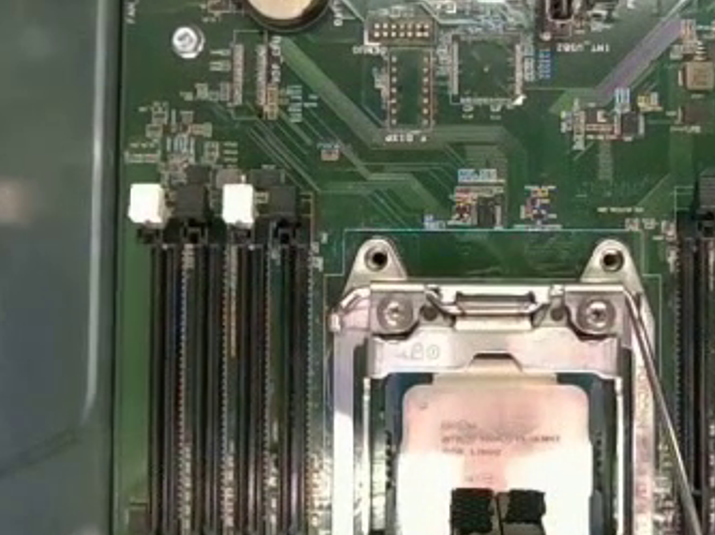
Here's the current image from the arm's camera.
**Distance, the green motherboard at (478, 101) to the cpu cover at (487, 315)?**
The vector from the green motherboard at (478, 101) to the cpu cover at (487, 315) has a length of 5.1 cm.

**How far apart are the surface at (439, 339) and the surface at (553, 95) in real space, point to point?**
Going straight from the surface at (439, 339) to the surface at (553, 95) covers 6.4 cm.

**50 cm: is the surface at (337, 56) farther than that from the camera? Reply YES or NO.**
NO

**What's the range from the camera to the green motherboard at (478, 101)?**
The depth at the green motherboard at (478, 101) is 20.0 cm.

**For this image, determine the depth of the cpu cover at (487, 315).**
The photo places the cpu cover at (487, 315) at a depth of 19.6 cm.

